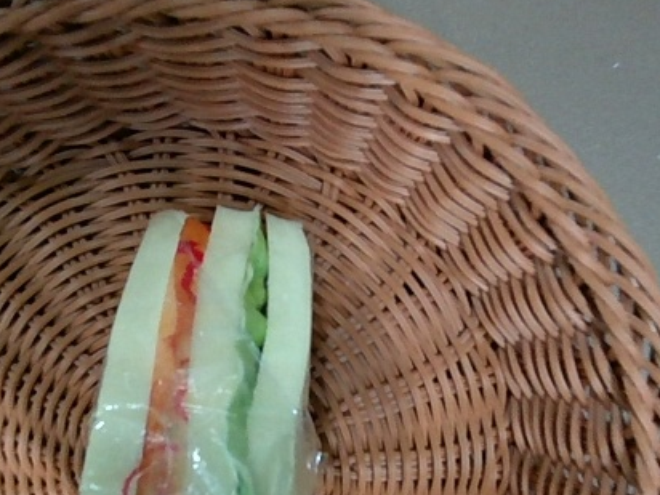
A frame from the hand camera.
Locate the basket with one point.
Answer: x=495, y=279
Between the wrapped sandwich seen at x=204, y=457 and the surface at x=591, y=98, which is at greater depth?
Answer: The surface at x=591, y=98
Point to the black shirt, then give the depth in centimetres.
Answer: I don't see any black shirt in this image.
